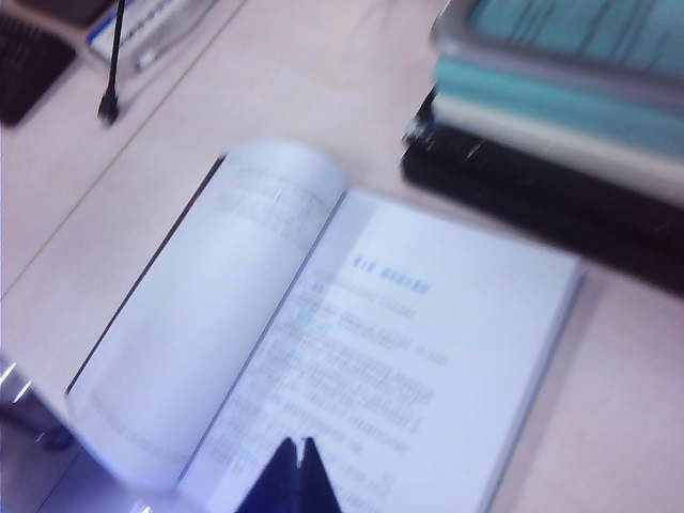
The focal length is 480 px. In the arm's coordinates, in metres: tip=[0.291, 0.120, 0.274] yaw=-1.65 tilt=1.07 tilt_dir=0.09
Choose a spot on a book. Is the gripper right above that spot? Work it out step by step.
Book: at (374, 342)
Where the gripper would land: (453, 497)
Error right in the picture ≈ -0.046 m
Error up in the picture ≈ 0.096 m
Picture right, in the arm's axes = (cos(yaw), sin(yaw)) = (cos(-1.65), sin(-1.65)) = (-0.079, -0.997)
Picture up, in the arm's axes = (-sin(yaw), cos(yaw)) = (0.997, -0.079)
Move = error right × picture right + error up × picture up = -0.046 × (-0.079, -0.997) + 0.096 × (0.997, -0.079) = (0.099, 0.038) m
New position = tip + move = (0.291, 0.120) + (0.099, 0.038) = (0.390, 0.158) m
Distance to move = √(0.099² + 0.038²) = 0.106 m
Lined up (within 0.02 m)? 0.106 ≥ 0.02, so no
